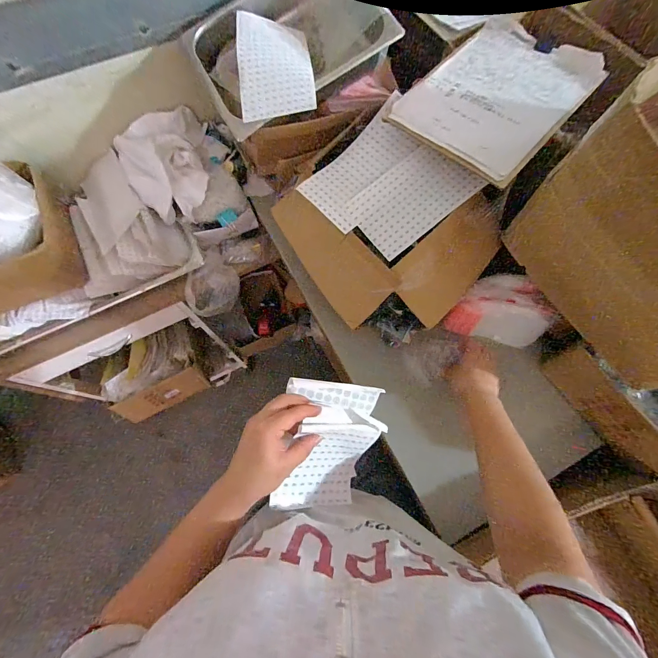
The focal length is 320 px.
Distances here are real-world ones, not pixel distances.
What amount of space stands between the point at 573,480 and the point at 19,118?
1.222 meters

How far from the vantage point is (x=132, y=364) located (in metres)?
0.879

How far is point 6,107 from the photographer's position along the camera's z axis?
591mm

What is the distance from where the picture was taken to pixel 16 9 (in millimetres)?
515

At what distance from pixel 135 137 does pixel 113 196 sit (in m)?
0.133

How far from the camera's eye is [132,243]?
0.668 metres

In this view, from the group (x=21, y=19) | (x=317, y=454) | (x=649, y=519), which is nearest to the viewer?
(x=317, y=454)

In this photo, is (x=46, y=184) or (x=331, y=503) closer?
(x=331, y=503)

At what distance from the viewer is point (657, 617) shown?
1.530 ft

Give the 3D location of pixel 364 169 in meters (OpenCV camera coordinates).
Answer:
(0.062, -0.280, 0.566)

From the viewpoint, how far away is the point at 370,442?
44.0 centimetres

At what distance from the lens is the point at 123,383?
866 mm

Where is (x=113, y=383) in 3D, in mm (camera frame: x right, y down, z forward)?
(-571, 144, 856)

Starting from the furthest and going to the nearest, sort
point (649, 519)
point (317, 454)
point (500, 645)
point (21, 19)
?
point (21, 19) → point (649, 519) → point (317, 454) → point (500, 645)

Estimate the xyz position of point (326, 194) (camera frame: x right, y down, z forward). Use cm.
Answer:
(-0.5, -22.8, 54.8)

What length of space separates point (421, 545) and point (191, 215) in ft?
2.356

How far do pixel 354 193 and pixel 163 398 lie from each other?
2.501 ft

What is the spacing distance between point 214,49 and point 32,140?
15.93 inches

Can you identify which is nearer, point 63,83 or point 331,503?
point 331,503

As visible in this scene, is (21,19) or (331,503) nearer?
(331,503)

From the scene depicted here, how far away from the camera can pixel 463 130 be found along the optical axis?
0.509m

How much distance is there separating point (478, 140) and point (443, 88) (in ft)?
0.388

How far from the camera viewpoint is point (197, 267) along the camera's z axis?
716 millimetres
